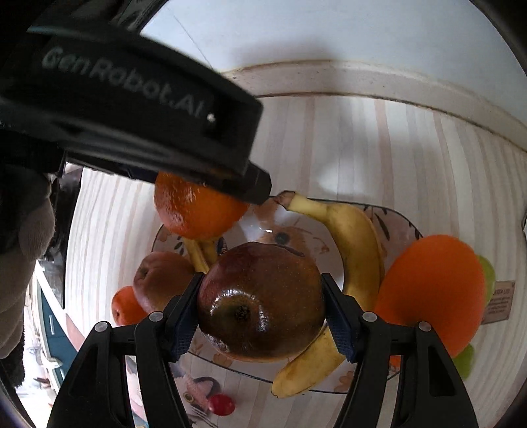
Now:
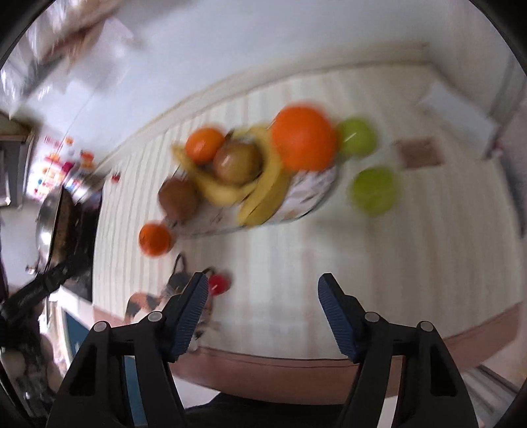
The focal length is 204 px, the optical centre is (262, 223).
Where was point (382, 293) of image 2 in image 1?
out of view
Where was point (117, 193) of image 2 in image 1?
[96, 185]
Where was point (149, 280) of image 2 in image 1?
hidden
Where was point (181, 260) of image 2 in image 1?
hidden
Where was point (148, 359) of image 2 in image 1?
on the gripper
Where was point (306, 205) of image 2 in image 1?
hidden
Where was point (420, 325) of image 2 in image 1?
on the gripper
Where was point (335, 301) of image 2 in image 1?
on the gripper
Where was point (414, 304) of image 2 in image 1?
out of view
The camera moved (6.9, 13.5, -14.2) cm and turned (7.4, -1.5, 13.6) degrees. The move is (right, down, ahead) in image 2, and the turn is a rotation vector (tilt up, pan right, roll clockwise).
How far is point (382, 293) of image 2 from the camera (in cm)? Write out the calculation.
Same point in image 1: out of view, so can't triangulate
Estimated depth ≈ 19.6 cm
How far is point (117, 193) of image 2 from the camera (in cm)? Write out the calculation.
Same point in image 1: (96, 185)
Lens distortion: too large to triangulate
Estimated depth ≈ 48.2 cm
